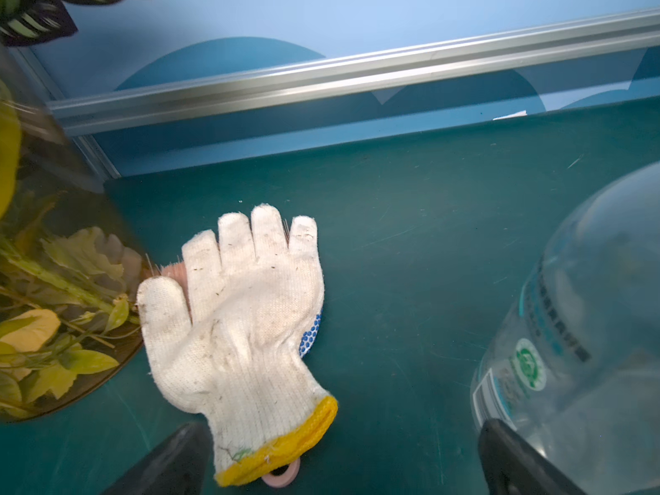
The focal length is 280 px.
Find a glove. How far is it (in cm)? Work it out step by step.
Location: (244, 324)
Edges: (149, 360), (313, 340)
Span in the image = sqrt((313 - 149)**2 + (360 - 340)**2) = 165 px
Physical span ~ 10.4 cm
Distance from the camera = focal length * physical span / span in the image = 280 * 10.4 / 165 = 17.6 cm
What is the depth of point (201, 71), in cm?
34.8
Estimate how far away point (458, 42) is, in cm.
31.5
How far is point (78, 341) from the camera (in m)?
0.179
